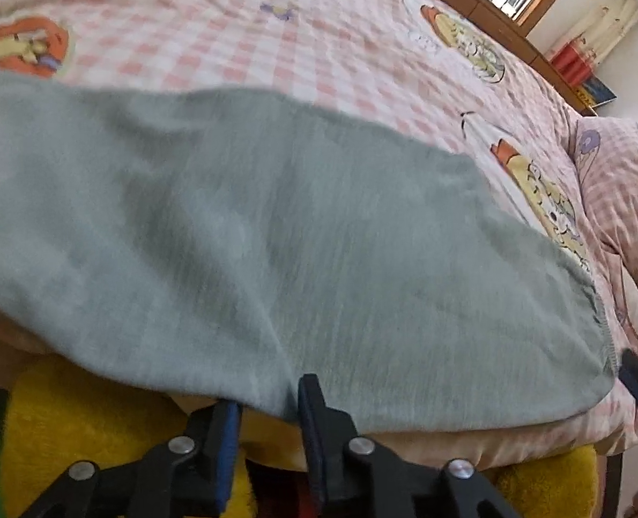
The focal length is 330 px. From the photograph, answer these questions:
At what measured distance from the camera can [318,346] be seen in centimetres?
13.5

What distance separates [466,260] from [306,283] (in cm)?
13.3

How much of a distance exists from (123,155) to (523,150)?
23.10 inches

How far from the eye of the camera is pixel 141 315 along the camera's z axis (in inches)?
4.24

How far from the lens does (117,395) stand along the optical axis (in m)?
0.11

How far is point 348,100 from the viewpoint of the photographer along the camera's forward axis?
0.850 ft

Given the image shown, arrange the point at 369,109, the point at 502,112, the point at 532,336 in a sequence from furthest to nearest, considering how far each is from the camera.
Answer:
the point at 502,112 > the point at 369,109 > the point at 532,336

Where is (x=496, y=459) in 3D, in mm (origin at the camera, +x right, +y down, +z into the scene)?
(154, 154, 205)

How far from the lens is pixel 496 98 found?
0.63m

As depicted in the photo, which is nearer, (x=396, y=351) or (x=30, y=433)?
(x=30, y=433)

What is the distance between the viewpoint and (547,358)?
0.23m

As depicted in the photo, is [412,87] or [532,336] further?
[412,87]

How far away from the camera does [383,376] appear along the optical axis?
145mm

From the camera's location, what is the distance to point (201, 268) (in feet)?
0.41

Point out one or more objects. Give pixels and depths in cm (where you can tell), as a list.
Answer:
- pink checked pillow (635, 211)
- pink checked bed cover (259, 29): 28.8 cm
- yellow fluffy blanket (77, 442): 9.1 cm

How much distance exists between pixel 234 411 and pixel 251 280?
56 mm

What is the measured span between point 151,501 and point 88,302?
3.24 inches

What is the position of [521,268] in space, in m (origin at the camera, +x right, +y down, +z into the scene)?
(0.176, 0.002, 0.247)
